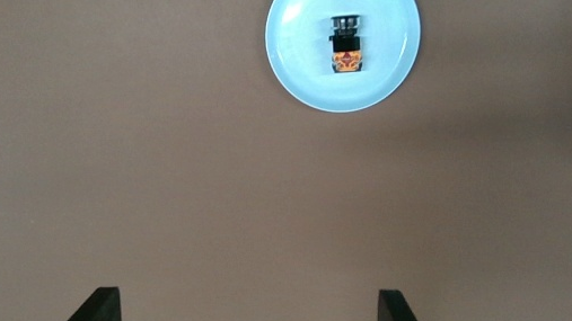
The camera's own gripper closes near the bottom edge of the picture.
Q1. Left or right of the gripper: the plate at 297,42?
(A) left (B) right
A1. (B) right

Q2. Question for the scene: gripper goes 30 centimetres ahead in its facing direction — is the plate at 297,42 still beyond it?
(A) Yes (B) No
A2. (A) Yes

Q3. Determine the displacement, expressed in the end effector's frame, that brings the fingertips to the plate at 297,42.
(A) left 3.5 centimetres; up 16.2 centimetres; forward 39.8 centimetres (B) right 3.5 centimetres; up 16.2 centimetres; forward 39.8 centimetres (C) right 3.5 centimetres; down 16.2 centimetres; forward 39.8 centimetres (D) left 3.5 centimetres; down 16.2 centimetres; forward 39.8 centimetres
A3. (B) right 3.5 centimetres; up 16.2 centimetres; forward 39.8 centimetres

